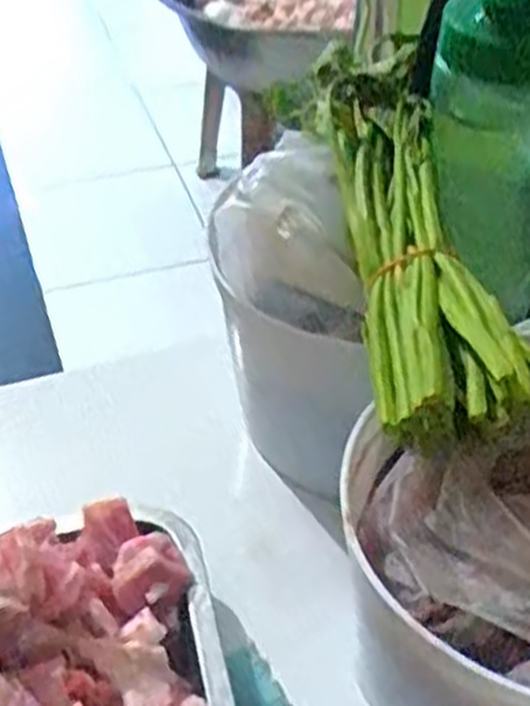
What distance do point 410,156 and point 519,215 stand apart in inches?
2.64

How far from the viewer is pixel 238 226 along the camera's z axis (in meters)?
0.465

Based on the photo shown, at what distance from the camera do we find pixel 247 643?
482mm

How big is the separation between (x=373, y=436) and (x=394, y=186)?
13.2 centimetres

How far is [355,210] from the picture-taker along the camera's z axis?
1.542ft

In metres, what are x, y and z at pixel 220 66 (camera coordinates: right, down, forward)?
(-0.084, -0.547, 1.874)

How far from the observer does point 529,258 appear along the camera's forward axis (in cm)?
52.2

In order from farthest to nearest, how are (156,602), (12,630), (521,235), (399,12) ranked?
(399,12)
(521,235)
(156,602)
(12,630)

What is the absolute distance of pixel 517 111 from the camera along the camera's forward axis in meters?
0.482

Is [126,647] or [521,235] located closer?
[126,647]

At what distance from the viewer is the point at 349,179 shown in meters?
0.488

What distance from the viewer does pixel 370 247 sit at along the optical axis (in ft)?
1.497

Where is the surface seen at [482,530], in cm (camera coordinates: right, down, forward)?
(8.7, 7.1, 37.0)

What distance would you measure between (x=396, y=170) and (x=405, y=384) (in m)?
0.143

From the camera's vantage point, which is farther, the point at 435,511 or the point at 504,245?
the point at 504,245

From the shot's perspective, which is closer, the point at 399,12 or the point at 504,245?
the point at 504,245

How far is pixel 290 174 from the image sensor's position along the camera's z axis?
0.486 meters

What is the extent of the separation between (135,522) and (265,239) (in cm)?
16.6

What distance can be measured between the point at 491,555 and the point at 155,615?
0.172m

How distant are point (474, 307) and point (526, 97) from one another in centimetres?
13.7

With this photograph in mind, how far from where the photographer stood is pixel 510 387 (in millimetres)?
364

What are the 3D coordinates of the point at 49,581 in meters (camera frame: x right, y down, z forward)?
(-0.092, 0.098, 0.398)

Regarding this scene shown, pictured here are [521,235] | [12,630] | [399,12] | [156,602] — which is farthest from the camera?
[399,12]
